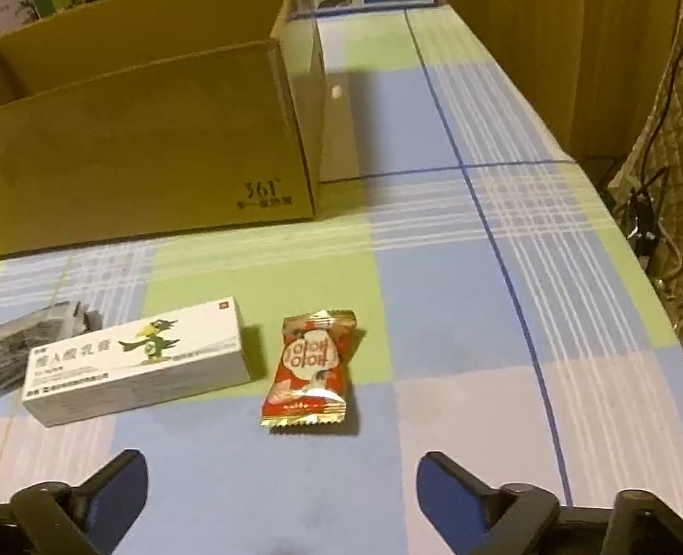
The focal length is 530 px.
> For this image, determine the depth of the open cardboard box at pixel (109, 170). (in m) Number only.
0.319
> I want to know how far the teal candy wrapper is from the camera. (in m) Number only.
not in the image
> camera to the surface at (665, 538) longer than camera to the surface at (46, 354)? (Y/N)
N
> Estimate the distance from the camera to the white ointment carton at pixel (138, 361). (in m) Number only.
0.255
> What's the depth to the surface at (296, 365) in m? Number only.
0.256
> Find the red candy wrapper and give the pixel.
(311, 369)
